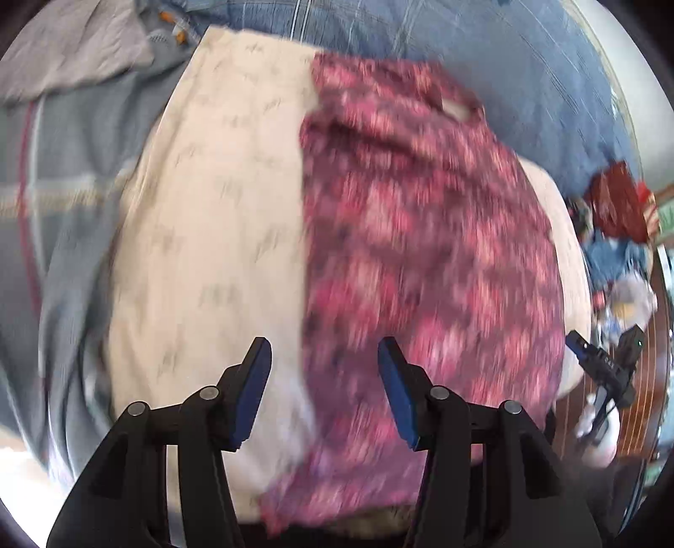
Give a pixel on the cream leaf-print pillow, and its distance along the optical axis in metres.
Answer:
(219, 219), 0.157 metres

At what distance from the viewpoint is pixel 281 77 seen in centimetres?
22.1

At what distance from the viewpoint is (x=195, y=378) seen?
0.131 m

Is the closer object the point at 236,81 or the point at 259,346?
the point at 259,346

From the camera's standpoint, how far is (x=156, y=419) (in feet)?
0.200

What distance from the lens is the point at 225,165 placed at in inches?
6.63

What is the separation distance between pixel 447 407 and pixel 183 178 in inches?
7.77

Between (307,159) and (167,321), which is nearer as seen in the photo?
(167,321)

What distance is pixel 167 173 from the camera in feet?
0.497

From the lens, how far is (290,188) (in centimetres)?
18.1

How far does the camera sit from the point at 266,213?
6.67 inches

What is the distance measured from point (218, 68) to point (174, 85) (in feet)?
0.175

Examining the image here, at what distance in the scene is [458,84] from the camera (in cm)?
32.0

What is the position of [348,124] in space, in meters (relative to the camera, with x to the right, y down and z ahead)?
(0.019, -0.134, 0.202)

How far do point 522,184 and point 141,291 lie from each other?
0.495 meters

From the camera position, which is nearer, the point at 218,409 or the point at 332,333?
the point at 218,409

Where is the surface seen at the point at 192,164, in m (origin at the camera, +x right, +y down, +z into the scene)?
(-0.099, -0.082, 0.160)

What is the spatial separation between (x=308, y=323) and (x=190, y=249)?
0.290ft
